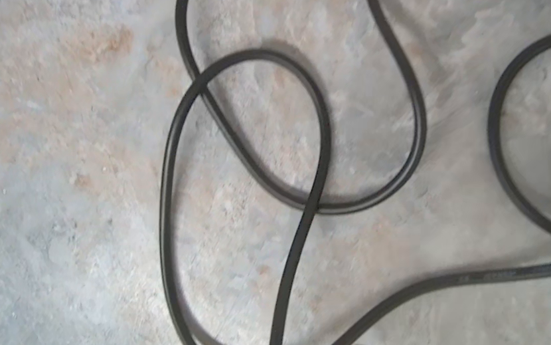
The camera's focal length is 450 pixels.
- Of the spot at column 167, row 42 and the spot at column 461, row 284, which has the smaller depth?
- The spot at column 461, row 284
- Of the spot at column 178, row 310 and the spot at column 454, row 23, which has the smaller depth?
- The spot at column 454, row 23
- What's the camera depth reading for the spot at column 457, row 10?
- 17.1 cm
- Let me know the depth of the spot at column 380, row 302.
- 19.0 cm
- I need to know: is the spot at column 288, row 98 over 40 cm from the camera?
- No
